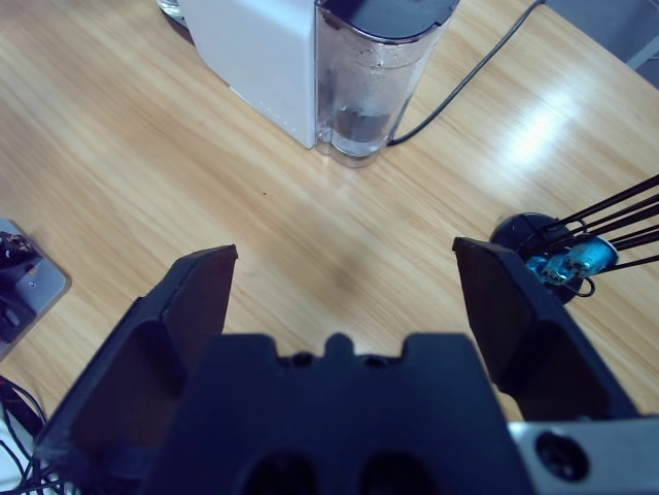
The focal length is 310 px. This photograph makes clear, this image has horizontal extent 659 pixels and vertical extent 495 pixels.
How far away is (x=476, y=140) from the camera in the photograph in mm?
378

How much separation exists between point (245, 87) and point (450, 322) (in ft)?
1.12

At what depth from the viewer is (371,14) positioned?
0.642 feet

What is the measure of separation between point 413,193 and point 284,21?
0.21m

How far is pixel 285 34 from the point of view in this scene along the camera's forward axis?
0.748ft

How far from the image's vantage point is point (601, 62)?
42.2 cm

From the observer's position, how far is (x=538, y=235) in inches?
13.52

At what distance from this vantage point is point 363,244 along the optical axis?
338mm

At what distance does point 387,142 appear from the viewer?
0.35 m

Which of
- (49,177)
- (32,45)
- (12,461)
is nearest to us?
(12,461)

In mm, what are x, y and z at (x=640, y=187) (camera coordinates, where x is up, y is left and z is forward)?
(57, -232, 228)

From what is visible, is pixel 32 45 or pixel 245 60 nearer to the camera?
pixel 245 60

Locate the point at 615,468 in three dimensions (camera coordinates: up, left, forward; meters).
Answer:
(-0.029, -0.039, 0.041)

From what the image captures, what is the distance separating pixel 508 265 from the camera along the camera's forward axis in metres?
0.09

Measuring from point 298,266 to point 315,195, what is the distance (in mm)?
84

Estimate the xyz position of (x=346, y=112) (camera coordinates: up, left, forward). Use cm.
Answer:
(13.5, -0.8, 27.6)

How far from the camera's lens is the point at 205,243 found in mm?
324

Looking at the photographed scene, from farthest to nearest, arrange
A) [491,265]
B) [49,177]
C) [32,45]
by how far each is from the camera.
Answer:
[32,45] > [49,177] > [491,265]

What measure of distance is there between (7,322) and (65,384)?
0.263 ft

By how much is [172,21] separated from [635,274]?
649 mm

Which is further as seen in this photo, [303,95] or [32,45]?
[32,45]

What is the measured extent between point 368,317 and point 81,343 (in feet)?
0.93
